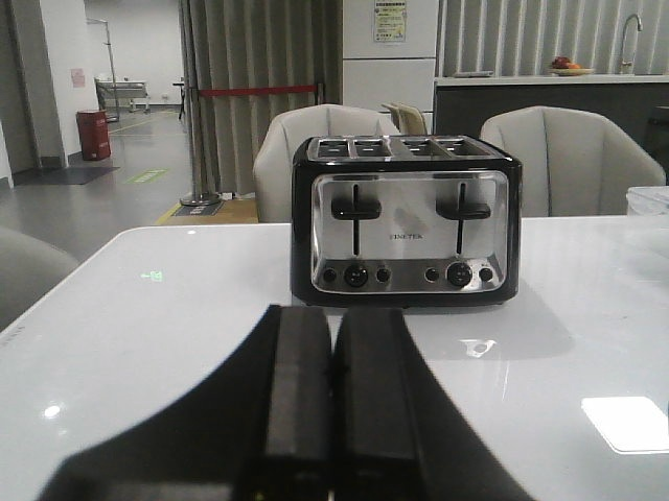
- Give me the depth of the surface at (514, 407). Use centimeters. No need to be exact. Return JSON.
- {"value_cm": 43}
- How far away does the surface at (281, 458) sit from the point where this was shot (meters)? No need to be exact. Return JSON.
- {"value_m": 0.07}
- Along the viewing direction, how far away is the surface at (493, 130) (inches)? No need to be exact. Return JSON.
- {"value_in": 57}
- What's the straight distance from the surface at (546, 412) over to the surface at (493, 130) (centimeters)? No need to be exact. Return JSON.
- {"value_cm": 115}
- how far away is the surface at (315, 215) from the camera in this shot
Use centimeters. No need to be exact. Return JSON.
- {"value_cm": 57}
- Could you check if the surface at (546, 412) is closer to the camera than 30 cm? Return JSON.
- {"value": false}
